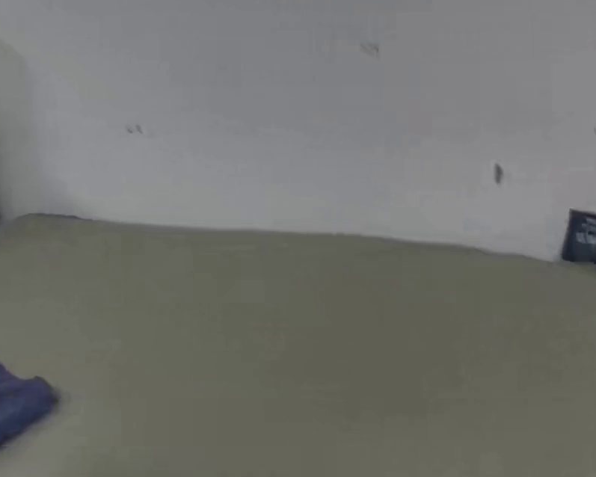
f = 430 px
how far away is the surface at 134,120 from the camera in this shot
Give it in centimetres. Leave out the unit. 111.8
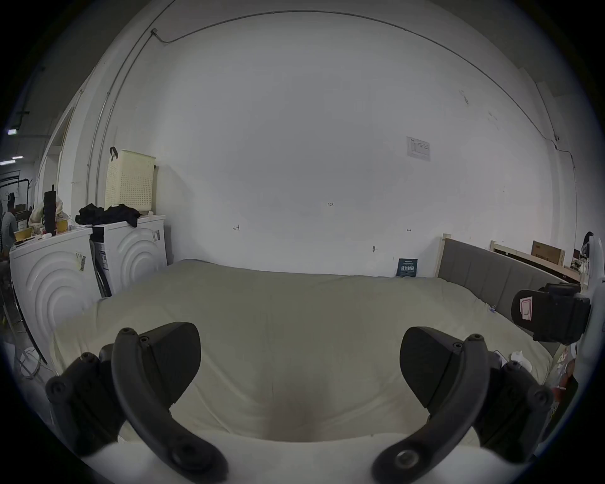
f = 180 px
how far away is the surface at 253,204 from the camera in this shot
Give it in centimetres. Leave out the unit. 116.6
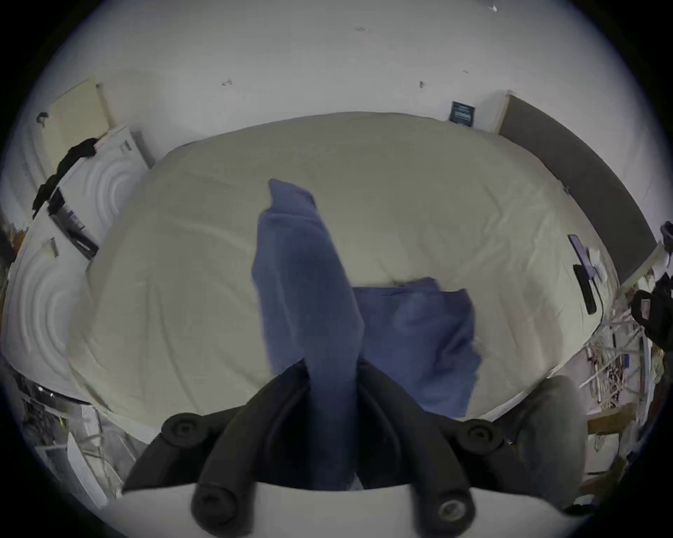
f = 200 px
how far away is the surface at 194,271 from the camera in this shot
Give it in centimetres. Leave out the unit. 29.1
